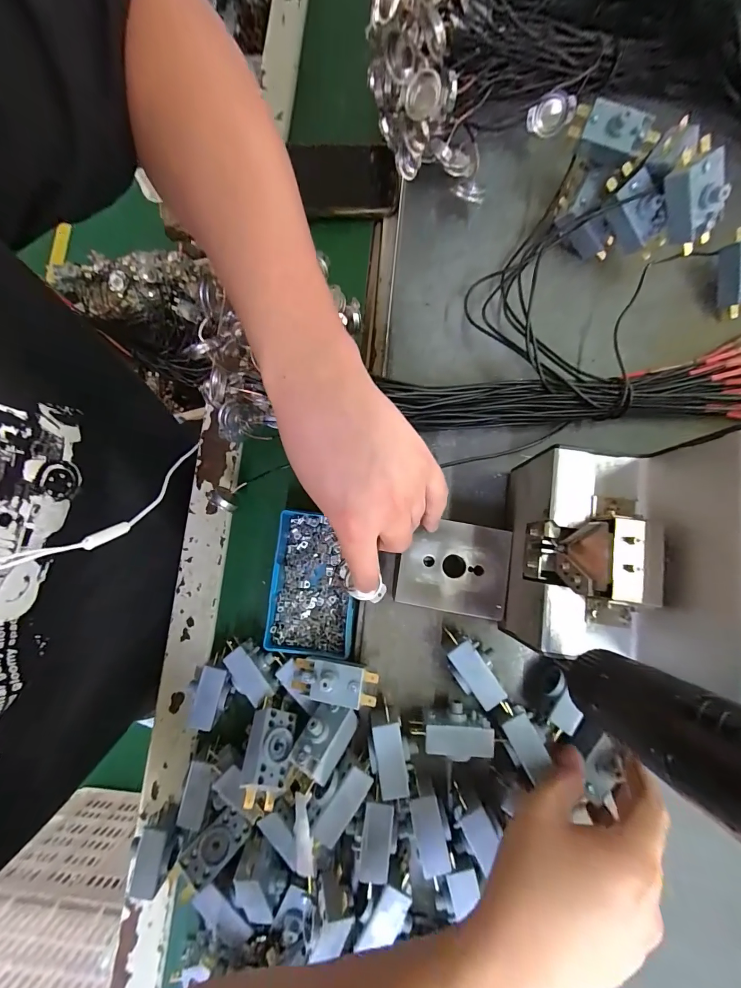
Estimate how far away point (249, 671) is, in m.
0.295
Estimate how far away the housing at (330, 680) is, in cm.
27.7
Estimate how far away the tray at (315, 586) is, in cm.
32.3
